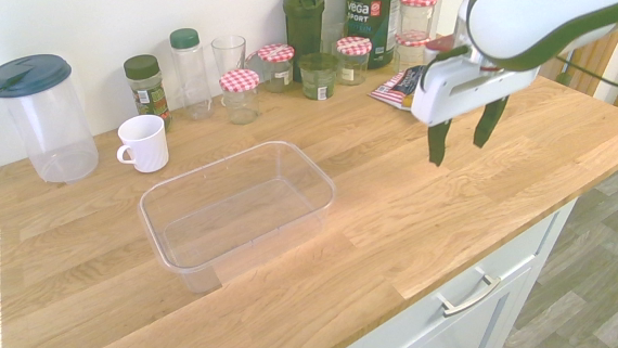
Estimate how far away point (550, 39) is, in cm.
35.6
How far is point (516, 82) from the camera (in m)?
0.588
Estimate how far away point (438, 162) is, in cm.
63.1
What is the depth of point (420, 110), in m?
0.550
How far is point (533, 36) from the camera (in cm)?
36.3
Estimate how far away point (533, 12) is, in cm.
35.5
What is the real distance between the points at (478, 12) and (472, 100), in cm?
19.8
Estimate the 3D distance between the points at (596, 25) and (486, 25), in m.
0.083
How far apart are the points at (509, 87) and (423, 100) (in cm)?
14.3
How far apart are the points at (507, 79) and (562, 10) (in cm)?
25.1
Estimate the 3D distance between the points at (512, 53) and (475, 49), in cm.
13.7
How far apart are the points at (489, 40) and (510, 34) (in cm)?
2.1
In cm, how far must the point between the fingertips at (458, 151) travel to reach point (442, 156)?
4.7
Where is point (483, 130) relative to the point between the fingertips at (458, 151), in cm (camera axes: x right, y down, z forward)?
3.6, -3.1, -0.5
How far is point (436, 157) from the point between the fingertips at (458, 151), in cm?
5.0
